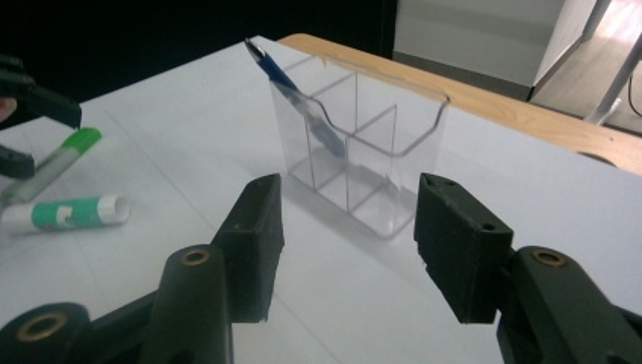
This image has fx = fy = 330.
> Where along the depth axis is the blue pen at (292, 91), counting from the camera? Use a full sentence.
The range from the camera to the blue pen at (292, 91) is 242 mm.
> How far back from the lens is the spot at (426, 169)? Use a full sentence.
Measured from the camera, the spot at (426, 169) is 242 mm away.
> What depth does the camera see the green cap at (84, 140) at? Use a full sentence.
Seen from the camera, the green cap at (84, 140) lies at a depth of 379 mm.
